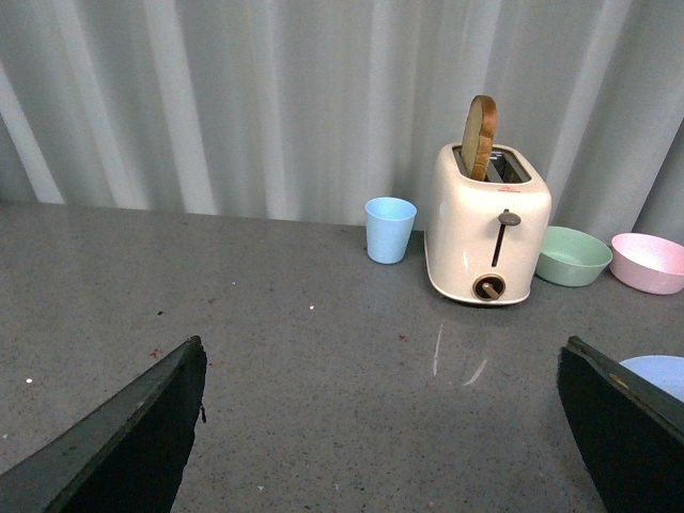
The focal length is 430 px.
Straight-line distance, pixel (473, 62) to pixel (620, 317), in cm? 41.1 cm.
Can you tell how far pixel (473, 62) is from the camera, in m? 0.618 m.
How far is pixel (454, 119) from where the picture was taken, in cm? 66.9 cm.
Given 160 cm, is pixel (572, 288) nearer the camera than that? Yes.
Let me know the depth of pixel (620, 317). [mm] 567 mm.
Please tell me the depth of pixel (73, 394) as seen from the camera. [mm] 435 mm.
